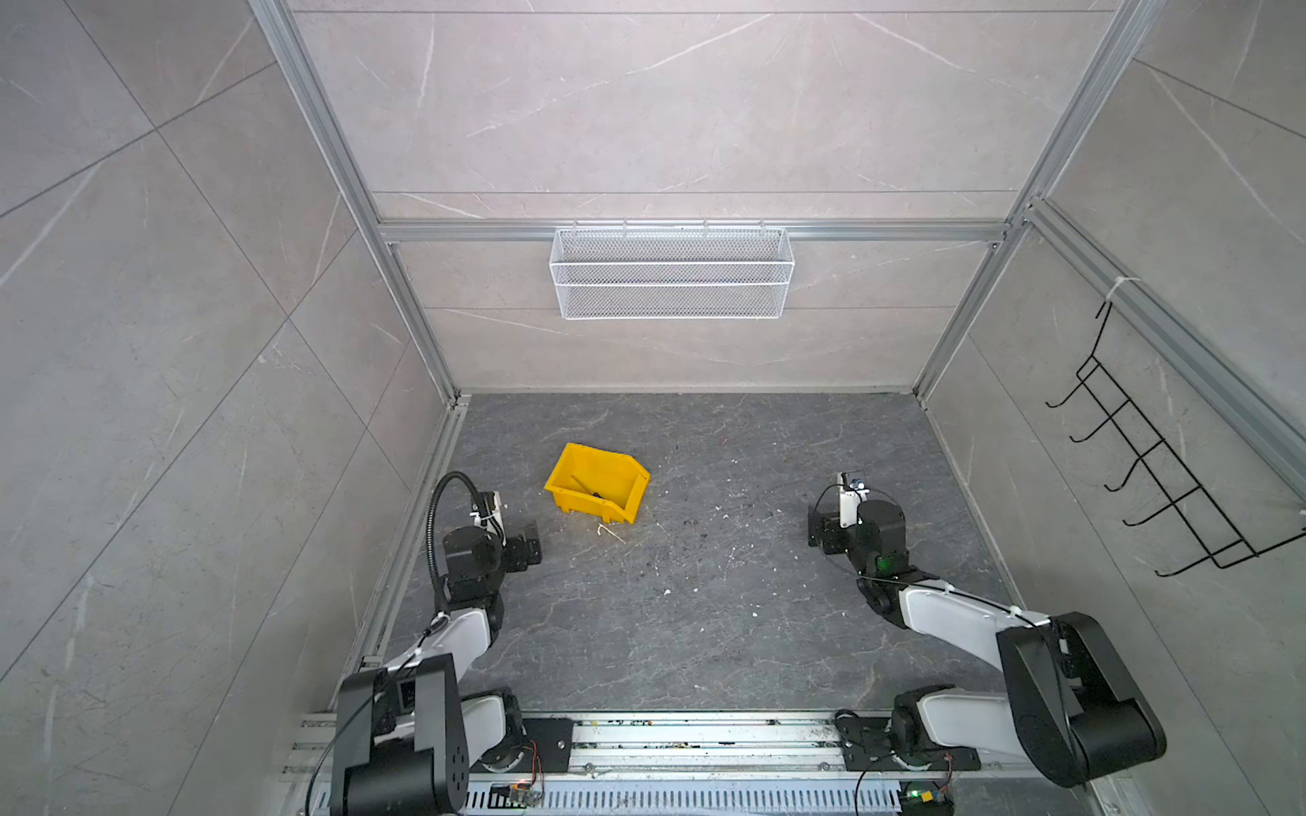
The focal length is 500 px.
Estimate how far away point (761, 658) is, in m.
0.836
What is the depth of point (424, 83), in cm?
76.8
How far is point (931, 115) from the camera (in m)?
0.814
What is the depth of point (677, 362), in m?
1.206
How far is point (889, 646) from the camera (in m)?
0.851
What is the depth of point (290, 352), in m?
0.746
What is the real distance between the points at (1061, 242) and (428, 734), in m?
1.106
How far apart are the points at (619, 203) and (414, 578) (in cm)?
79.5
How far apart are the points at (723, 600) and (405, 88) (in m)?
0.993
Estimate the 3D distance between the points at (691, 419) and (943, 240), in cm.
63.1
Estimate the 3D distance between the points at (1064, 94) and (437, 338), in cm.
126.0
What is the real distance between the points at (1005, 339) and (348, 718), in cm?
119.3
